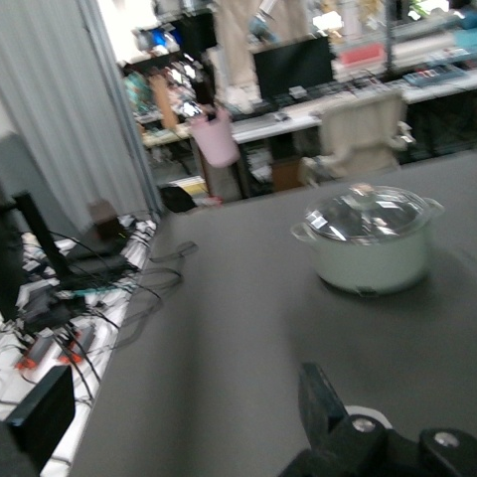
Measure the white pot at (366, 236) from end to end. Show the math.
Actual size ≈ 25.7 cm
Edge pixels: (303, 222), (429, 254)
Apparent size = √((429 - 303)² + (254 - 222)²) = 130 px
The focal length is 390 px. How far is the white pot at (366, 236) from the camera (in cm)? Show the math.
Depth = focal length · actual size / apparent size = 390 · 25.7 / 130 = 77.1 cm
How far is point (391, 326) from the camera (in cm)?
70.1
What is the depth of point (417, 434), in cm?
51.8
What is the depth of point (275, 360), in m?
0.700
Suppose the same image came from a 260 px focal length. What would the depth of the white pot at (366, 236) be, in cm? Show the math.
Depth = focal length · actual size / apparent size = 260 · 25.7 / 130 = 51.4 cm
